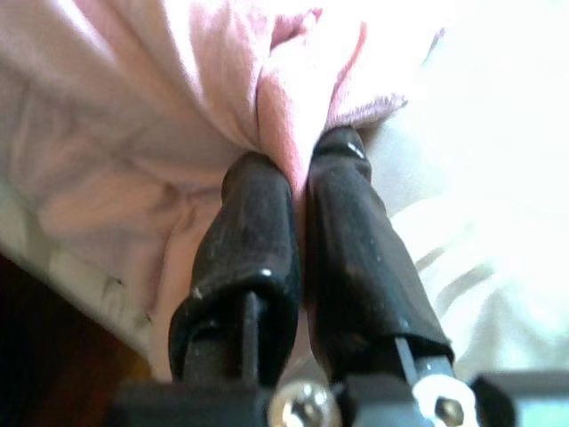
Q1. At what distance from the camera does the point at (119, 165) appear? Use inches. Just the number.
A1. 4.4

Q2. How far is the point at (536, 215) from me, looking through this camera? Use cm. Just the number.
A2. 12.3

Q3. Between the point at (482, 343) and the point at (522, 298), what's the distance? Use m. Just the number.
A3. 0.020

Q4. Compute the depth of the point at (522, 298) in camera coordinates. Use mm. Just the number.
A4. 114

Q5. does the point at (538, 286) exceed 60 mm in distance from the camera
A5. yes

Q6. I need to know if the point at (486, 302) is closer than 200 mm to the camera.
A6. yes

